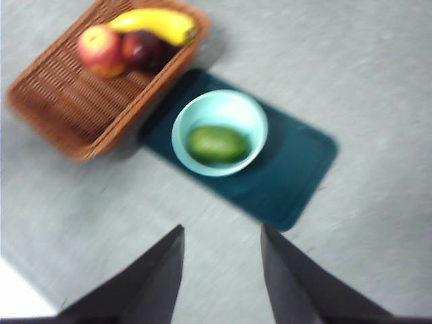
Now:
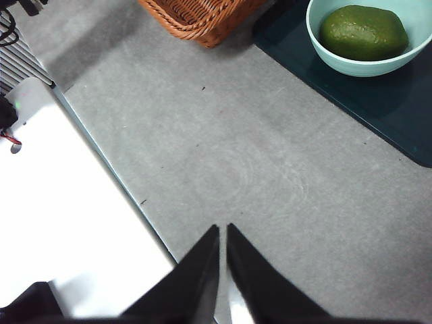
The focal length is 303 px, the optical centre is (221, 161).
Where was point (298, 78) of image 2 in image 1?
[180, 173]
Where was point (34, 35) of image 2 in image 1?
out of view
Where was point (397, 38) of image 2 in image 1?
[238, 148]
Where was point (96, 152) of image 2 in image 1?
[11, 263]
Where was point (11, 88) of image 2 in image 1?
out of view
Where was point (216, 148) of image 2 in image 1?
[123, 243]
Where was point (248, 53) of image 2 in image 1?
[138, 155]
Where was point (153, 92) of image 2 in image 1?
[58, 198]
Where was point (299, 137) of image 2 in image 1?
[187, 222]
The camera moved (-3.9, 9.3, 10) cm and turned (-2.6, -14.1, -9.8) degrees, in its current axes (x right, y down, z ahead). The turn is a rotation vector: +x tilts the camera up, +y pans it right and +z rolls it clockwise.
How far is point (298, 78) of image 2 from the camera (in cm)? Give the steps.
Match in image 1: (180, 173)
Lens distortion: small
Without the rotation = (180, 173) rotated by (2.6, 14.1, 9.8) degrees = (254, 158)
Disparity in y = 158 - 78 = 80 px
Pixels from centre = 158 - 161 = -3 px
Depth = (focal length * move down - pixels from centre * move ahead) / disparity = (303 * 9.3 - (-3) * 10) / 80 = (2817.9 - (-30)) / 80 = 2847.9 / 80 = 35.6 cm
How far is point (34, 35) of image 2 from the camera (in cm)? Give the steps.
Match in image 1: out of view, so can't triangulate
Depth: about 51.0 cm
